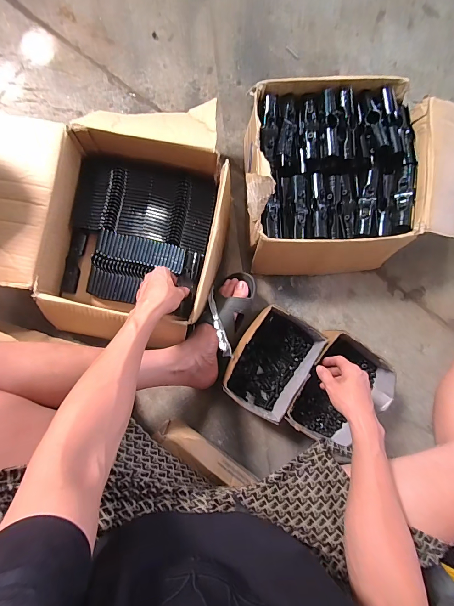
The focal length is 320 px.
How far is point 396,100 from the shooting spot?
644mm

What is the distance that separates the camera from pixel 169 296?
0.497 metres

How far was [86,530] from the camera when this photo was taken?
0.810ft

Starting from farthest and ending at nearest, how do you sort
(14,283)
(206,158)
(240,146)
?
(240,146) → (206,158) → (14,283)

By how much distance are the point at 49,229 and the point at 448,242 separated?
0.840 m

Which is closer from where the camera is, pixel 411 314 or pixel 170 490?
pixel 170 490

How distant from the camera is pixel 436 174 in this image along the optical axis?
0.617 meters

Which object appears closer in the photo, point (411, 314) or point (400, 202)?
point (400, 202)

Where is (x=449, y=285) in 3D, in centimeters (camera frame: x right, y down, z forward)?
(51.1, -3.9, 74.1)

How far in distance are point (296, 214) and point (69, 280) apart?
18.54 inches

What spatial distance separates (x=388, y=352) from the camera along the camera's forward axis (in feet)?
2.333

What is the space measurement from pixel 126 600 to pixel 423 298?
30.31 inches

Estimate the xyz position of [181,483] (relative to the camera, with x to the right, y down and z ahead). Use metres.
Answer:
(-0.070, 0.276, 0.466)

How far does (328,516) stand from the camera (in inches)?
17.66

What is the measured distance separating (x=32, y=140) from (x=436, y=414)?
0.886 meters

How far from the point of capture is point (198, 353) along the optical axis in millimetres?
593

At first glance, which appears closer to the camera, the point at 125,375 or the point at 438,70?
the point at 125,375

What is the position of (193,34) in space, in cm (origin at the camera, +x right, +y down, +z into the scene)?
(-7.6, -60.2, 74.8)

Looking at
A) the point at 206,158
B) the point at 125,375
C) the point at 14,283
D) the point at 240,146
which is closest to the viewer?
the point at 125,375

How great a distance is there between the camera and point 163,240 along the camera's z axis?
24.99 inches

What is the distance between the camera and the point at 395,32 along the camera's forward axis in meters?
0.786

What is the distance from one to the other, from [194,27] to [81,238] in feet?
1.798

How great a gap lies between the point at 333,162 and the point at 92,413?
2.003 feet
